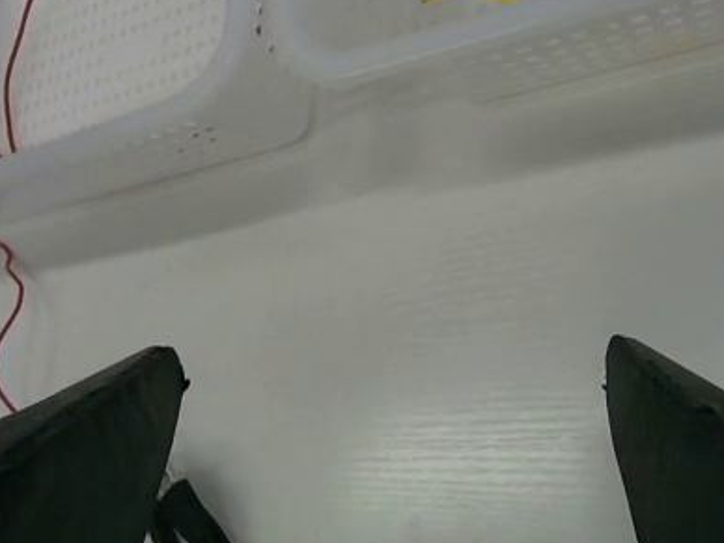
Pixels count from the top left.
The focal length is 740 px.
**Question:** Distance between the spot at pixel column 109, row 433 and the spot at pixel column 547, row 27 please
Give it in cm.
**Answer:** 17.1 cm

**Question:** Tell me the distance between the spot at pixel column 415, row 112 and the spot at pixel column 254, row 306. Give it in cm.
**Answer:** 12.7 cm

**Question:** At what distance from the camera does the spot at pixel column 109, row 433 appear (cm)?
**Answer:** 11.7 cm

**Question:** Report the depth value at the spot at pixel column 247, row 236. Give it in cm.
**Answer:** 39.5 cm

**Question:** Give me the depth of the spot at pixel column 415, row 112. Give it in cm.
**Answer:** 35.9 cm

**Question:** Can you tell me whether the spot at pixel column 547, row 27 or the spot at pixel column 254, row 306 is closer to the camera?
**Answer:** the spot at pixel column 547, row 27

